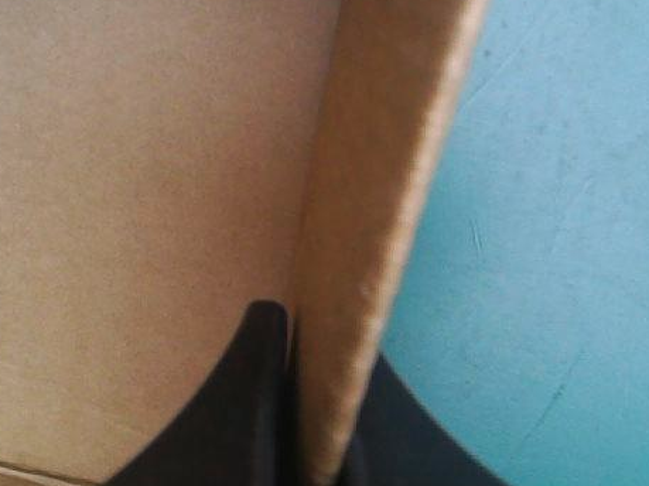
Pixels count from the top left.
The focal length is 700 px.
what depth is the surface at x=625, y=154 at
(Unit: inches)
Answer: Around 8.3 in.
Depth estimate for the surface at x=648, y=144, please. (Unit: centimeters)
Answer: Around 20.9 cm.
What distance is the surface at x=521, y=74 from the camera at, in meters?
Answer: Around 0.207 m.
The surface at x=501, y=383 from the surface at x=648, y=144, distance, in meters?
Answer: Around 0.084 m.
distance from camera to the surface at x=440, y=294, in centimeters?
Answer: Around 22.1 cm.
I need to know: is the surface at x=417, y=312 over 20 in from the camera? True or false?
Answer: False.
